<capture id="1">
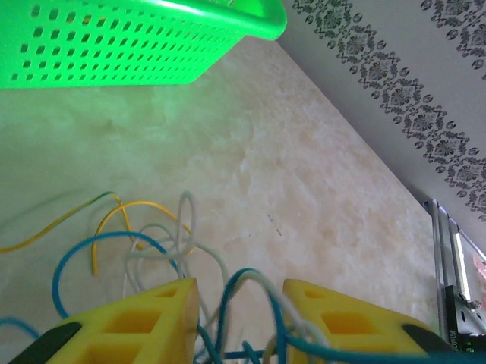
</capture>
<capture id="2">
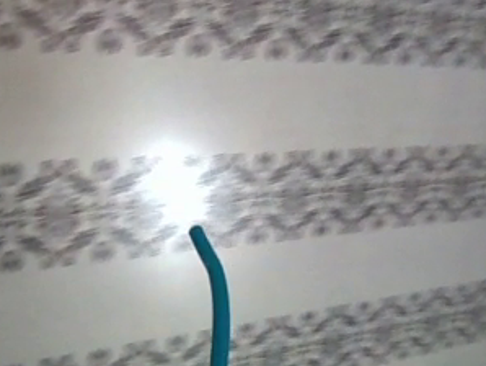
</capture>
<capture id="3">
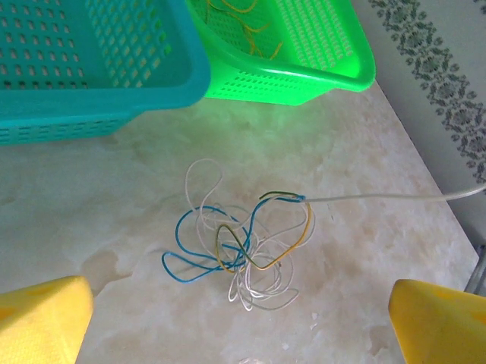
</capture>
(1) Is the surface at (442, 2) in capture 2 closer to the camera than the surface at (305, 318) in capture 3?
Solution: no
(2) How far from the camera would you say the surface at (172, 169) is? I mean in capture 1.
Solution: 0.216 m
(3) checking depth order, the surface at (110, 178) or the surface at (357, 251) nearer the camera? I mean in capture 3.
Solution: the surface at (110, 178)
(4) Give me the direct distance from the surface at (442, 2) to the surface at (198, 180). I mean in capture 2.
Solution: 0.237 m
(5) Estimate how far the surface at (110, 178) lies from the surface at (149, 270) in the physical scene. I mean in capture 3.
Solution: 0.081 m
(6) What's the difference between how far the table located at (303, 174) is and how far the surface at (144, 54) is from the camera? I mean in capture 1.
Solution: 0.133 m
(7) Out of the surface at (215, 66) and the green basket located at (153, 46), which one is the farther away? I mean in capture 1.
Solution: the surface at (215, 66)
